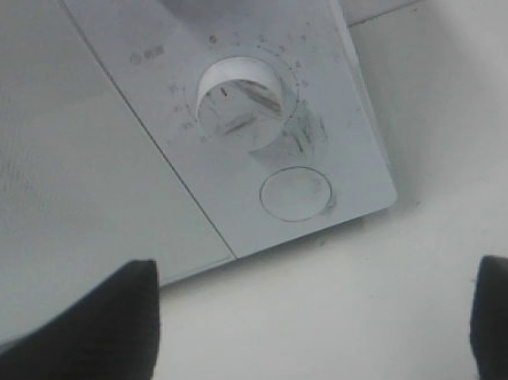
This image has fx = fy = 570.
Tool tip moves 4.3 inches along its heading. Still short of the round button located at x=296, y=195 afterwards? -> yes
